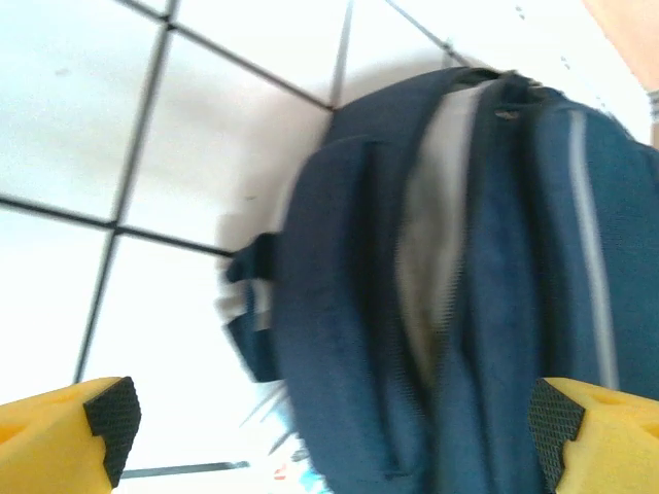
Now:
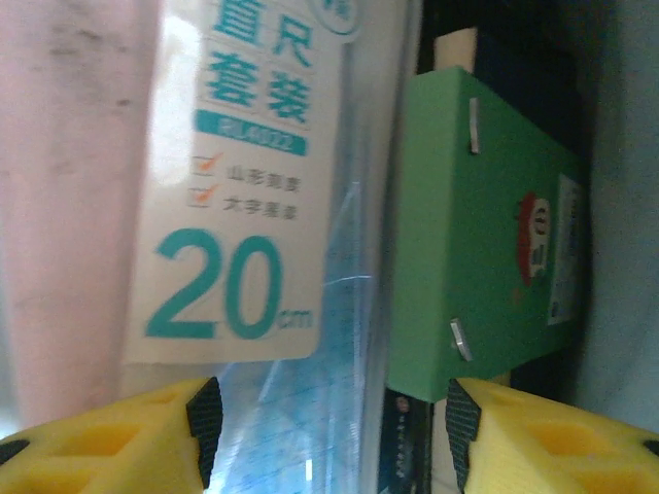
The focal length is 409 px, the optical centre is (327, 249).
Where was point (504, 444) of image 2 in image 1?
on the gripper
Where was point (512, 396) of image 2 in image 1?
on the gripper
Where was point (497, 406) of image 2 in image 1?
on the gripper
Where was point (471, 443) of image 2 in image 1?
on the gripper
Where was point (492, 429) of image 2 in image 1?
on the gripper
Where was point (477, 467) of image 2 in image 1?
on the gripper
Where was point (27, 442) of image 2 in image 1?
on the gripper
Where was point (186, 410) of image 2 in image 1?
on the gripper
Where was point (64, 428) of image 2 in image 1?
on the gripper
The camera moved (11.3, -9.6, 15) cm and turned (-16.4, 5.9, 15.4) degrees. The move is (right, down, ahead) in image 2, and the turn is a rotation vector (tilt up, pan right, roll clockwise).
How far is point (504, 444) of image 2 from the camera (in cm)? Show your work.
In image 1: it moves with the camera, so can't triangulate
Depth ≈ 6.6 cm
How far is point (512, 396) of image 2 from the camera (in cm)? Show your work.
In image 1: it moves with the camera, so can't triangulate
Depth ≈ 8.0 cm
